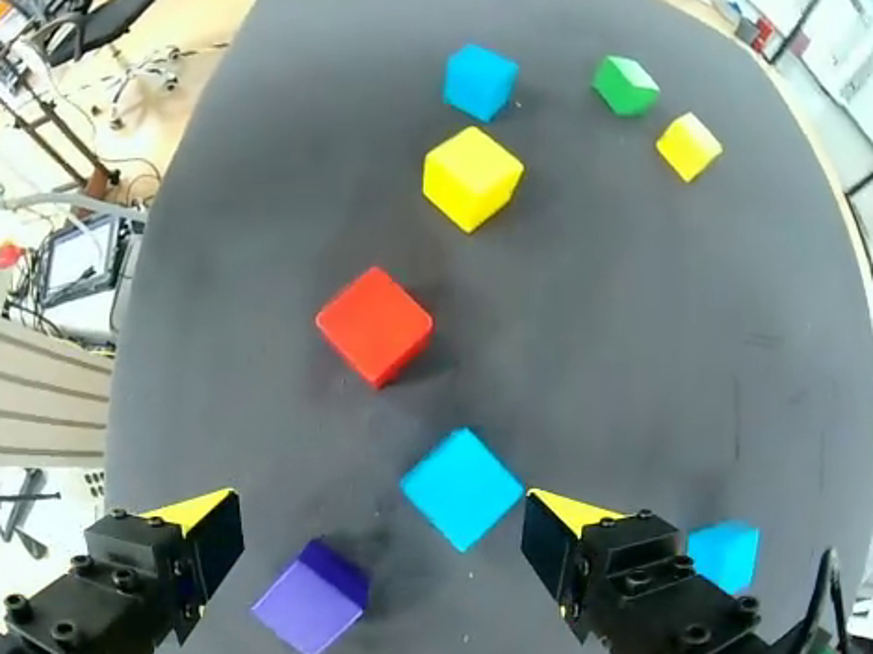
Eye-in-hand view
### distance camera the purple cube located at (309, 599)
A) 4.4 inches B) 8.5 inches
A) 4.4 inches

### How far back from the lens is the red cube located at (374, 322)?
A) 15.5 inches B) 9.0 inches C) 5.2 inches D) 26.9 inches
C) 5.2 inches

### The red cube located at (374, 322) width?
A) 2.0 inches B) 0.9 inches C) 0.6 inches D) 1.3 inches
D) 1.3 inches

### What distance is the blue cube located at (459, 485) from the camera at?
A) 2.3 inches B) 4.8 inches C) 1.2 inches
B) 4.8 inches

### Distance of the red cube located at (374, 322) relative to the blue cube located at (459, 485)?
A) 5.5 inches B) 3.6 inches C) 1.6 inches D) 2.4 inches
D) 2.4 inches

